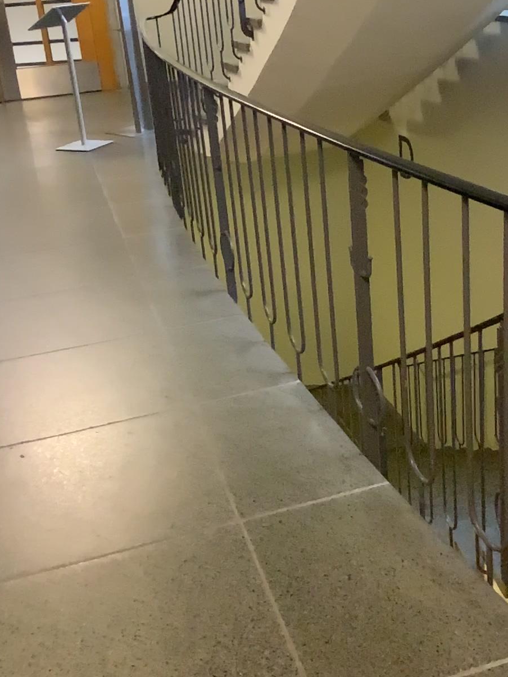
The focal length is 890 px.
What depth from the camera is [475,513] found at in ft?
11.5

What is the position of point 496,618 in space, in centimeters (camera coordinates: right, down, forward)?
(52, 60, 194)

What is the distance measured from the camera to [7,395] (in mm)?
3183

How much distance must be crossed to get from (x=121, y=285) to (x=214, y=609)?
88.0 inches

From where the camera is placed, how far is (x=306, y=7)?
15.6 feet

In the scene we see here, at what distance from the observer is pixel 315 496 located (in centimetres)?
244

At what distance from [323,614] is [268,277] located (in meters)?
1.45

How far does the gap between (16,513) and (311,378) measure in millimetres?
980

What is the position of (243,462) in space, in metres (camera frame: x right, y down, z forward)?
(-0.03, 0.36, 2.64)

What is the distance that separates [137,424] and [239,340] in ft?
2.07

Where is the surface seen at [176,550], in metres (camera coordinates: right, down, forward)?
(-0.19, 0.52, 2.29)

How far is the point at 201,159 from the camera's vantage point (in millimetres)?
3913

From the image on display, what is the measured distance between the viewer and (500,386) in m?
2.19

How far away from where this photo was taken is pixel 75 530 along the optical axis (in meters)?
2.41

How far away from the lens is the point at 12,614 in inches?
84.1

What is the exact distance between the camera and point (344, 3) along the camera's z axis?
4627mm
